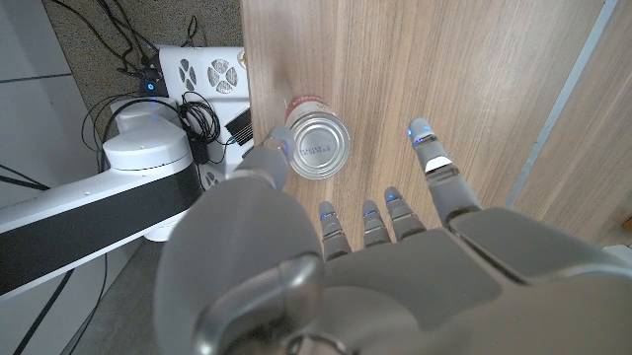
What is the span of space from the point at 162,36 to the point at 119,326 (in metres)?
1.16

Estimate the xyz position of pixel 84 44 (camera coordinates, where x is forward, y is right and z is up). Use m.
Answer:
(0.882, -0.938, 0.533)

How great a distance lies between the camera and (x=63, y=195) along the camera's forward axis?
37.7 cm

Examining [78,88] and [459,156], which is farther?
[78,88]

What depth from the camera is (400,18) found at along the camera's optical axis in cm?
26.0

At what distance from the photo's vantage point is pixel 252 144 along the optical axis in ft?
2.83

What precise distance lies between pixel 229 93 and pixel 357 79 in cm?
62.1

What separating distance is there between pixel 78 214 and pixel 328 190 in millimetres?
435

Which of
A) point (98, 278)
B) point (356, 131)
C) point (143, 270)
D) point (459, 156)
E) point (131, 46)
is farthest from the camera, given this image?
point (143, 270)

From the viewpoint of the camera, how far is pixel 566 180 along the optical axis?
411 mm

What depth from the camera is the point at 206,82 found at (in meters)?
0.74

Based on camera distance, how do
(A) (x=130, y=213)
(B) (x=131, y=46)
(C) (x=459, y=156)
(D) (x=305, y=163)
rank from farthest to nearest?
(B) (x=131, y=46), (A) (x=130, y=213), (C) (x=459, y=156), (D) (x=305, y=163)

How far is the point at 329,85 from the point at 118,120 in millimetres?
685

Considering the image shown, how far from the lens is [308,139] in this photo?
0.21 meters

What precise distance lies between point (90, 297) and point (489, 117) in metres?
1.59

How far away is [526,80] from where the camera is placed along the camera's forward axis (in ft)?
1.03

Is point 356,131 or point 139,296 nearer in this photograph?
point 356,131

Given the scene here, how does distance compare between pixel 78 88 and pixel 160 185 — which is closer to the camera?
pixel 160 185

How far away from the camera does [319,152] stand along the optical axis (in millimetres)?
219

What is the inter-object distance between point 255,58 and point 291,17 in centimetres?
5.9

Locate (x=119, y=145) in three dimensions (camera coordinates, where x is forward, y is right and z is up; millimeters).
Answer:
(435, -392, 79)

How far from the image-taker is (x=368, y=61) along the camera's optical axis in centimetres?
27.7

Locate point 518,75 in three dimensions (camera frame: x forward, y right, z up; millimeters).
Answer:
(309, 285, 147)
